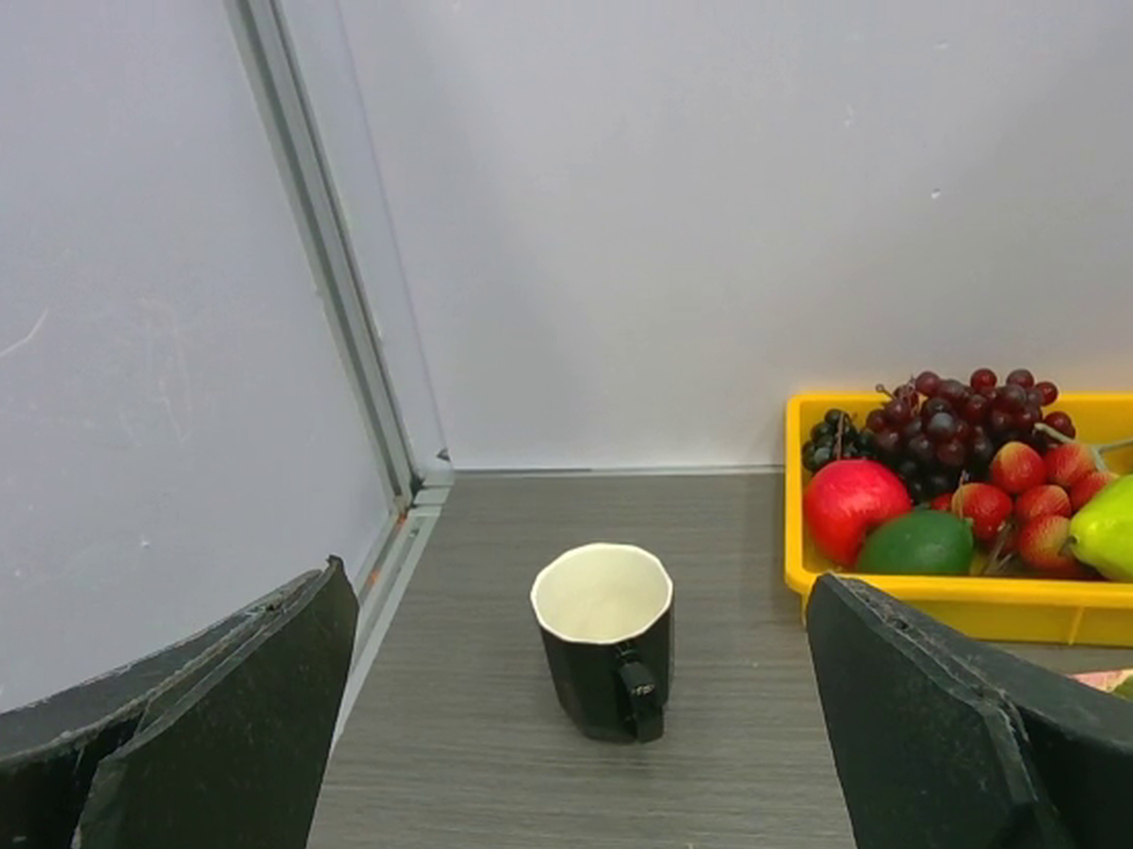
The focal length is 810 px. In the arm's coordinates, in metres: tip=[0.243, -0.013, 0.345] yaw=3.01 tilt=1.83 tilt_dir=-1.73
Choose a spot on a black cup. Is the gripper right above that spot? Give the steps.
Black cup: at (605, 601)
Spot straight below the gripper: below the picture
Offset right in the picture ~ -0.019 m
Offset up in the picture ~ 0.269 m
Picture right, in the arm's axes = (cos(yaw), sin(yaw)) = (cos(3.01), sin(3.01)) = (-0.991, 0.131)
Picture up, in the arm's axes = (-sin(yaw), cos(yaw)) = (-0.131, -0.991)
Move = offset right * picture right + offset up * picture up = -0.019 * (-0.991, 0.131) + 0.269 * (-0.131, -0.991) = (-0.016, -0.269) m
New position = tip + move = (0.243, -0.013) + (-0.016, -0.269) = (0.227, -0.282) m
Distance to move = sqrt((-0.016)**2 + (-0.269)**2) = 0.269 m
Lined up (within 0.02 m)? 0.269 >= 0.02, so no
